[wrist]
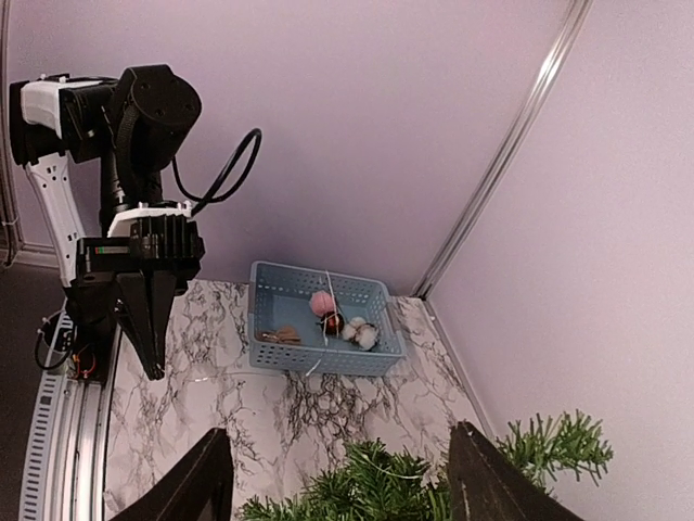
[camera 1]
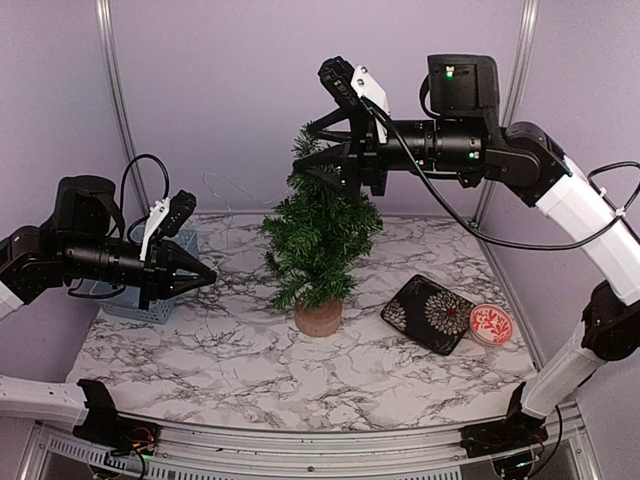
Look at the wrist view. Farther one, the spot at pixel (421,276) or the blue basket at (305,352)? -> the spot at pixel (421,276)
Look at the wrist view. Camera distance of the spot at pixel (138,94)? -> 217 millimetres
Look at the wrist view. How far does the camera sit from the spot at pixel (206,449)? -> 78 millimetres
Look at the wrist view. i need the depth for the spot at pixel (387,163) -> 749 millimetres
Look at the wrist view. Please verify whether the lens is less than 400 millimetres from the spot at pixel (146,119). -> yes
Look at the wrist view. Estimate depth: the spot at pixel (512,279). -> 738 millimetres
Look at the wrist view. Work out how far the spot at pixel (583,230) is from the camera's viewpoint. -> 584 millimetres
